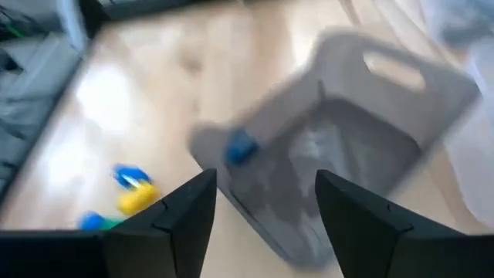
the grey bin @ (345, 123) side relative to gripper (left/right)	right
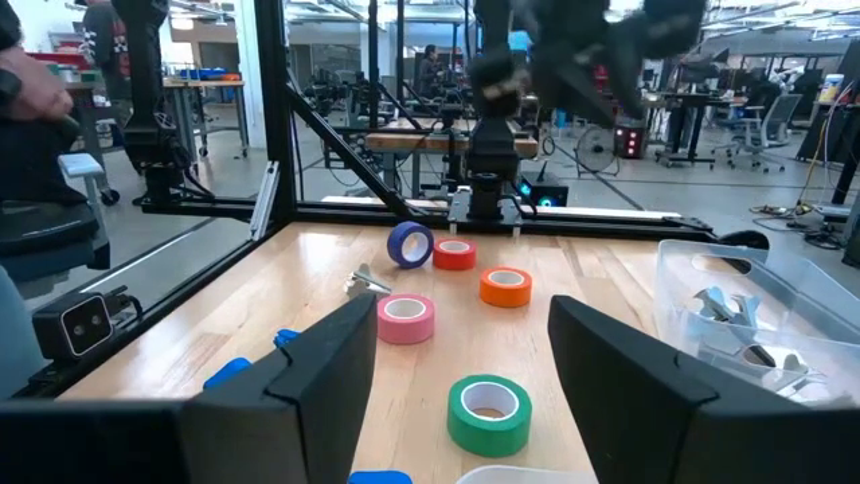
the pink roll side relative to gripper (left/right)	left
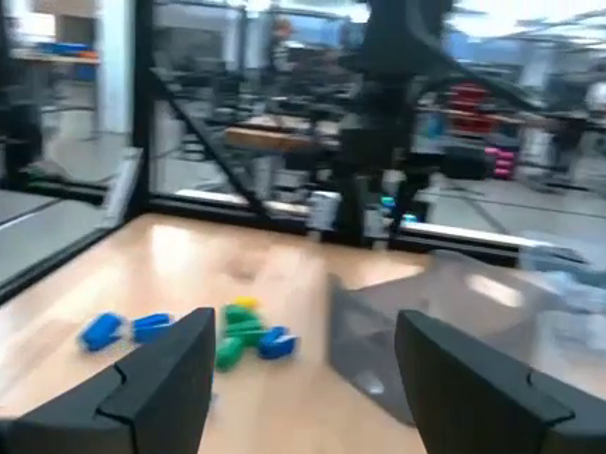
the blue roll @ (99, 336) side relative to gripper (left/right)	left
